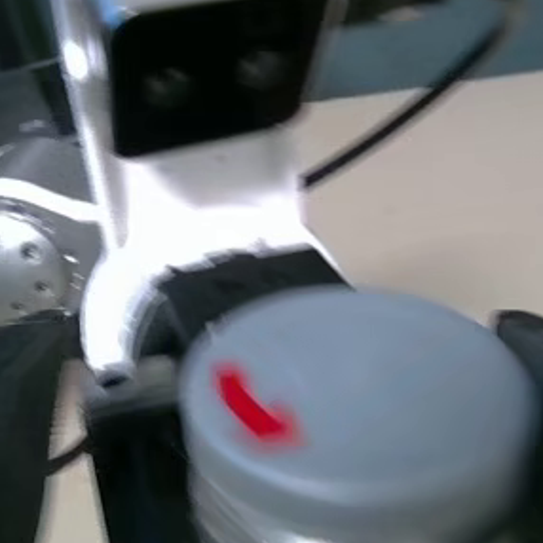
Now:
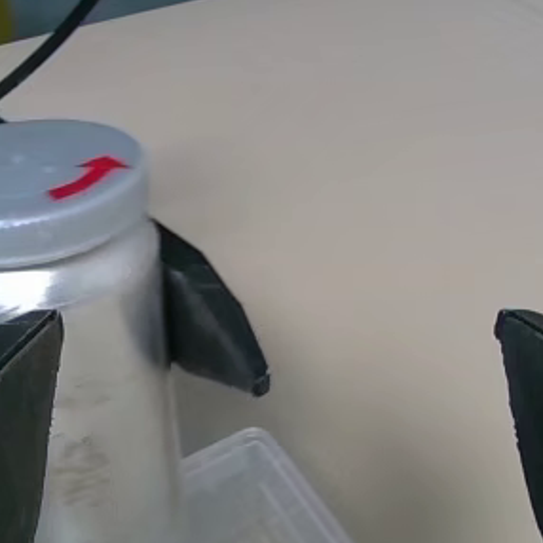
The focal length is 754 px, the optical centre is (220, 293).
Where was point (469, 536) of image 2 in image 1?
out of view
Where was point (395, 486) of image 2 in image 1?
out of view
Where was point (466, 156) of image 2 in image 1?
out of view
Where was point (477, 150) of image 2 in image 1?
out of view
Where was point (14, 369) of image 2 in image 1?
on the gripper
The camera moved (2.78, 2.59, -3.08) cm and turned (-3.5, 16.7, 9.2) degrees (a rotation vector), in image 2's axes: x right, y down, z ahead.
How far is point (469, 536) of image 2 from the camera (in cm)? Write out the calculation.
In image 1: out of view, so can't triangulate
Estimated depth ≈ 24.7 cm
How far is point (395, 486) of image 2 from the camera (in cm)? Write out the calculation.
In image 1: out of view, so can't triangulate
Estimated depth ≈ 26.4 cm
